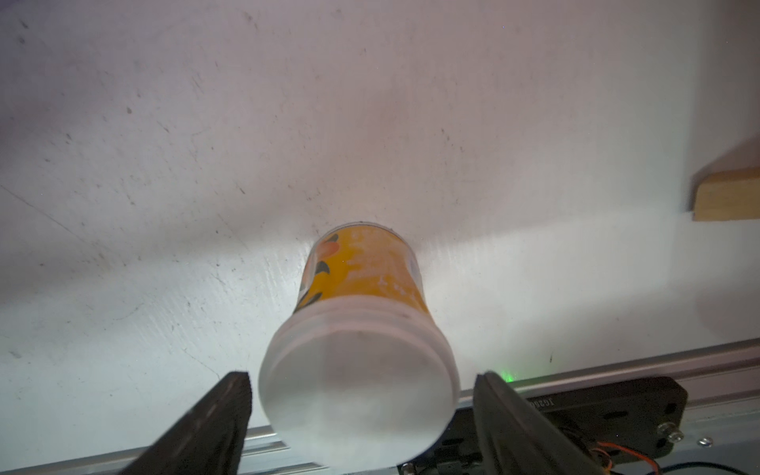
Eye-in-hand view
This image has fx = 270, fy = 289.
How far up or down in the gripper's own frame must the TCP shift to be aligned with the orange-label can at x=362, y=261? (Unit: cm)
up by 3.3
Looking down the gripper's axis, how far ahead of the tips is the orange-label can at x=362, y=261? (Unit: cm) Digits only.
2.7
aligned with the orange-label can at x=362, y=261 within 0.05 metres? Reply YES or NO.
YES.
